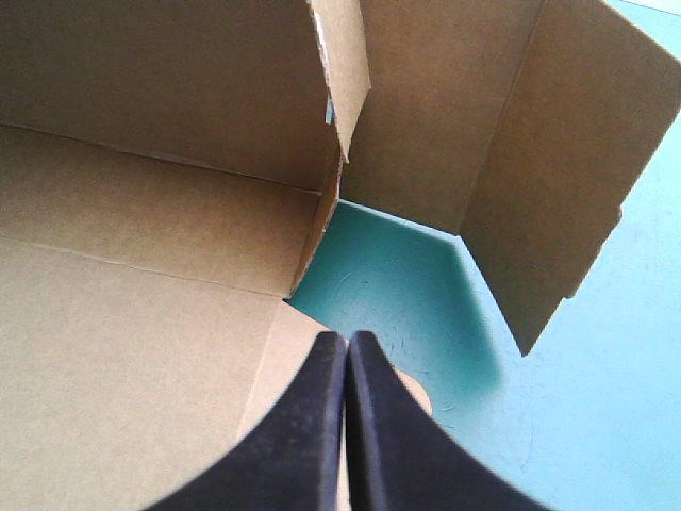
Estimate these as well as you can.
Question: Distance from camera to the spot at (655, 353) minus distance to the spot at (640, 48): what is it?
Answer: approximately 5.4 inches

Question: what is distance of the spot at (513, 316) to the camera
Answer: approximately 12.3 inches

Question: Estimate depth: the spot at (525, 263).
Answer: approximately 11.4 inches

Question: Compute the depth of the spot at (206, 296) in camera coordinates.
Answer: approximately 12.7 inches

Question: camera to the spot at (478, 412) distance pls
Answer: approximately 11.7 inches

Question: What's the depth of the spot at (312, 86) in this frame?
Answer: approximately 12.3 inches

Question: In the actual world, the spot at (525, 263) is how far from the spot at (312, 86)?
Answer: approximately 6.2 inches

